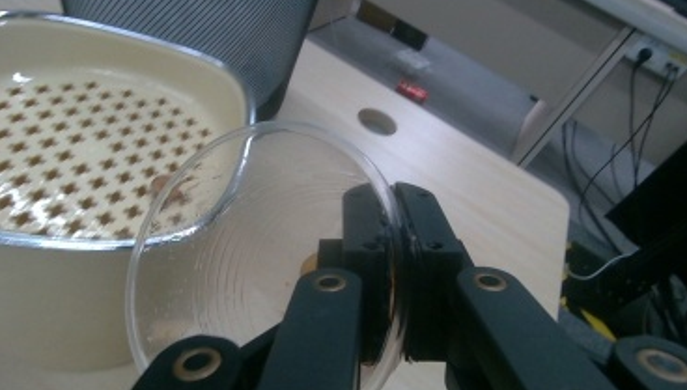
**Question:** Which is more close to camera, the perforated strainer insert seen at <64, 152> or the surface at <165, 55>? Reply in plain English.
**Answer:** Of the perforated strainer insert seen at <64, 152> and the surface at <165, 55>, the lower depth value goes to the perforated strainer insert seen at <64, 152>.

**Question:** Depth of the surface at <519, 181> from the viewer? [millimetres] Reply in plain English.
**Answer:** The camera sees the surface at <519, 181> at a depth of 491 mm.

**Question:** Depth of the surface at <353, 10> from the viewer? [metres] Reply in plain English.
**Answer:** Relative to the camera, the surface at <353, 10> sits at a depth of 2.178 m.

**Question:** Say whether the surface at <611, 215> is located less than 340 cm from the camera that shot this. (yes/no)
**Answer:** Yes

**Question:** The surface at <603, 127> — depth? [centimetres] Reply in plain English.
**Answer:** The estimated depth of the surface at <603, 127> from the camera is 145.5 cm.

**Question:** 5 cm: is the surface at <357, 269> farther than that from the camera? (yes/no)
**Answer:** Yes

